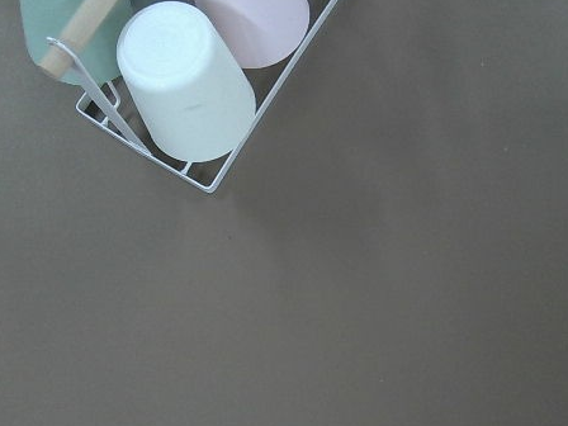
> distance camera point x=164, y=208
47.9 cm.
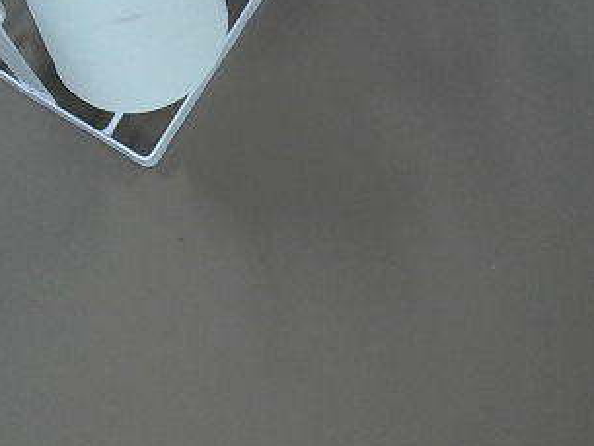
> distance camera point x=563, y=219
45.7 cm.
